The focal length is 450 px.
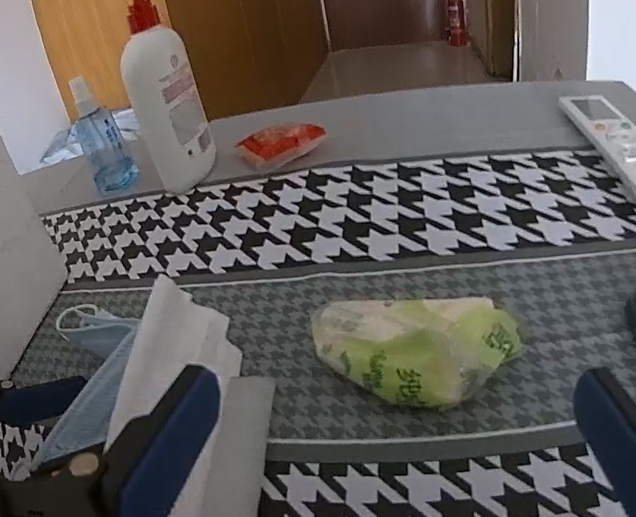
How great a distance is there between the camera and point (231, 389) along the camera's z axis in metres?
0.20

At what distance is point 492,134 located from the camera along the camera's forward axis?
1.129ft

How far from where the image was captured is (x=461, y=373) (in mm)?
157

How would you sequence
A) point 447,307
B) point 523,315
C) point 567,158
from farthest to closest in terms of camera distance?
point 567,158
point 523,315
point 447,307

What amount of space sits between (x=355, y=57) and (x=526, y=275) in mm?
3473

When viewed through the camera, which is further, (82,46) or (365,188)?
(82,46)

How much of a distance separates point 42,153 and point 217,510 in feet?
5.39

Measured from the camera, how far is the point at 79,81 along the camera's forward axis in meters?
0.36

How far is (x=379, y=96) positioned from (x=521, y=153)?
19.6 cm

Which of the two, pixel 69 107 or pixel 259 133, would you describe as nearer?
pixel 259 133

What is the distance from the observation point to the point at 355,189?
0.32 metres

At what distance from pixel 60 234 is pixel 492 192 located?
39.4cm

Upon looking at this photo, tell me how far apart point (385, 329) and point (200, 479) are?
10.2 cm

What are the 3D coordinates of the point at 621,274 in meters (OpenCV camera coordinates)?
(0.163, 0.010, 0.198)

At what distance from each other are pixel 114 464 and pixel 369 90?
279.9cm

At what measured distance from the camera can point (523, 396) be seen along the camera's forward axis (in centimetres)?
16.6

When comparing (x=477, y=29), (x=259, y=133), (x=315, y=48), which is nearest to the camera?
(x=259, y=133)

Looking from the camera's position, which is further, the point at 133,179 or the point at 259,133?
the point at 133,179

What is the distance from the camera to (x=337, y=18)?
3345 millimetres

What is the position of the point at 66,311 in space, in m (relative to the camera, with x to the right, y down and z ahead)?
(-0.181, 0.038, 0.278)

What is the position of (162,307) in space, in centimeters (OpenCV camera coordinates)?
(-7.0, 2.2, 18.9)

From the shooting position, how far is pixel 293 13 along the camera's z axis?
2552 millimetres

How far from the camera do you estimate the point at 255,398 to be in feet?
0.63
